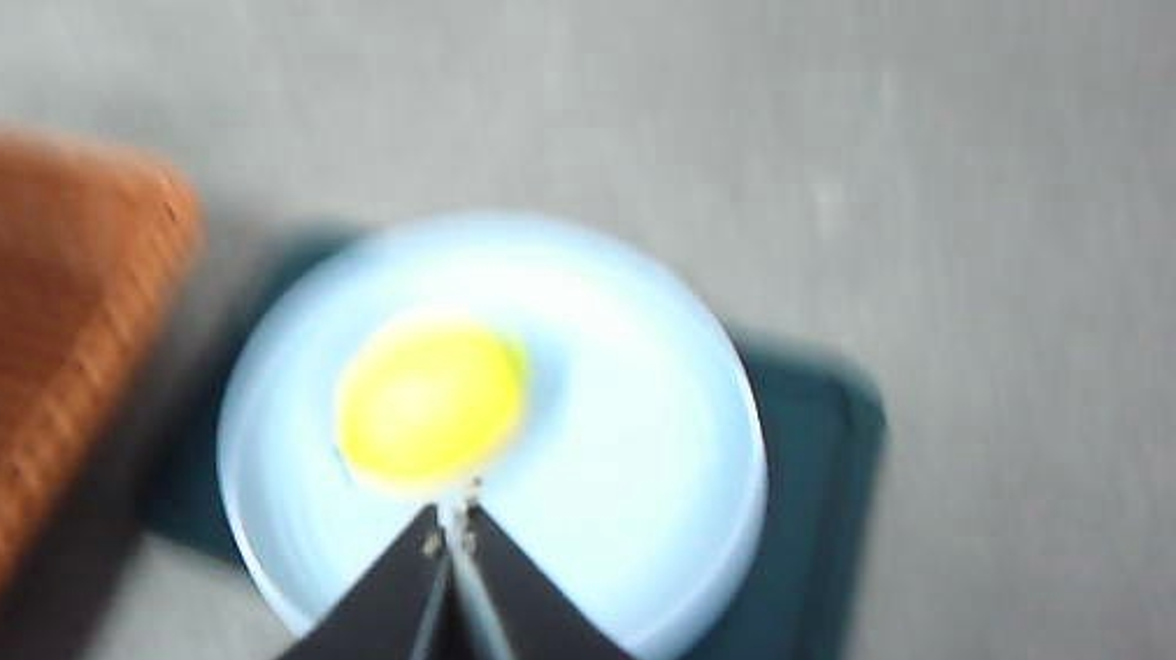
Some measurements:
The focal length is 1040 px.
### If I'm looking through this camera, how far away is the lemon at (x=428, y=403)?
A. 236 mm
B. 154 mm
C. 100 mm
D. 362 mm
D

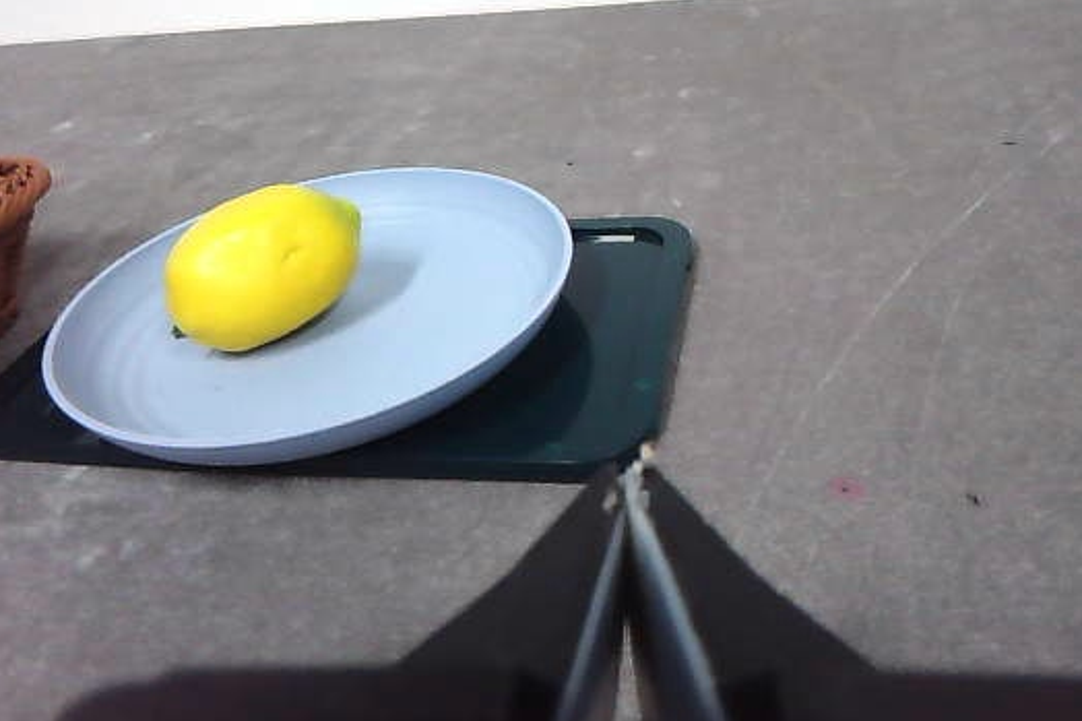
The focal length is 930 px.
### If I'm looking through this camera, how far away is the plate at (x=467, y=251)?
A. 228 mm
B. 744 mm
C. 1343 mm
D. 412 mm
D

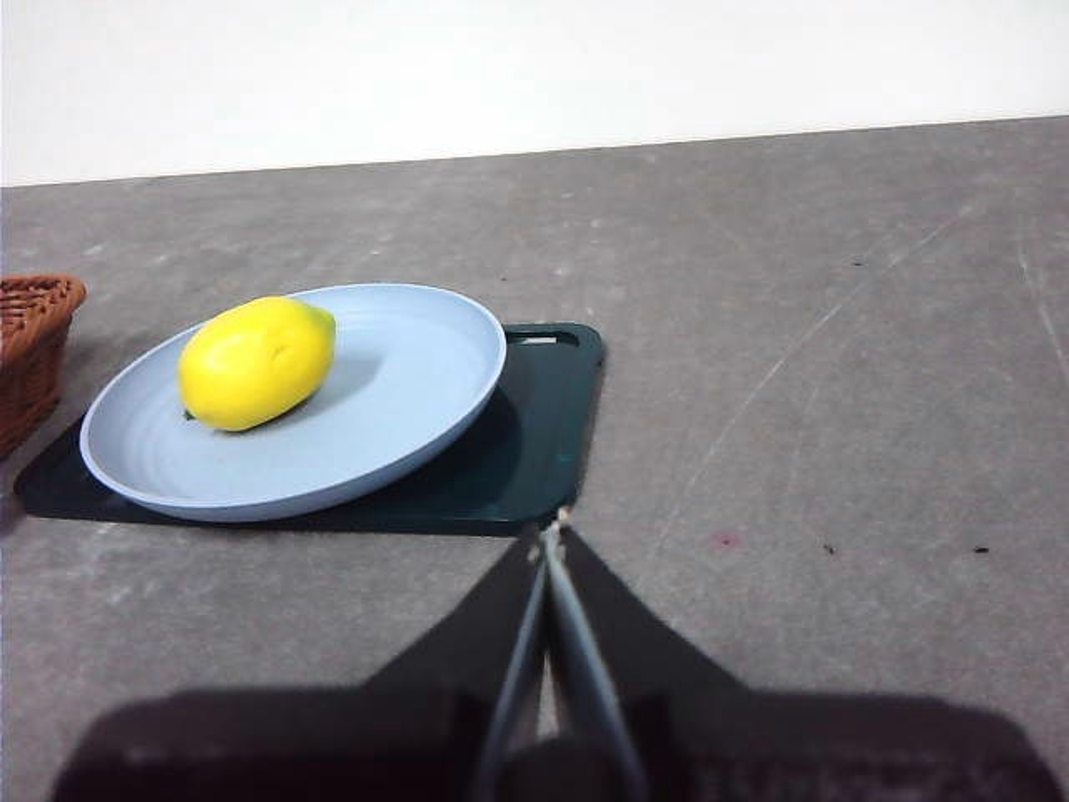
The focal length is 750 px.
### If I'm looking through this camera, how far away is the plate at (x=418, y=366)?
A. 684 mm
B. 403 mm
B

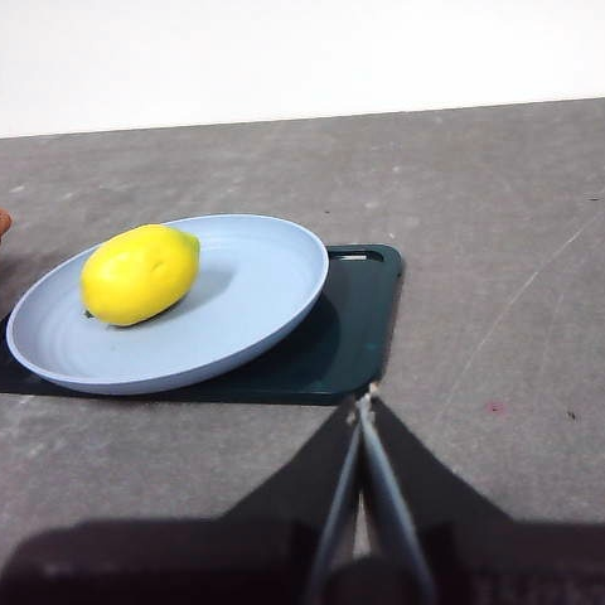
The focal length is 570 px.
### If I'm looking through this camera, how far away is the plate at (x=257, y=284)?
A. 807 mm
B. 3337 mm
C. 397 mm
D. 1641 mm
C

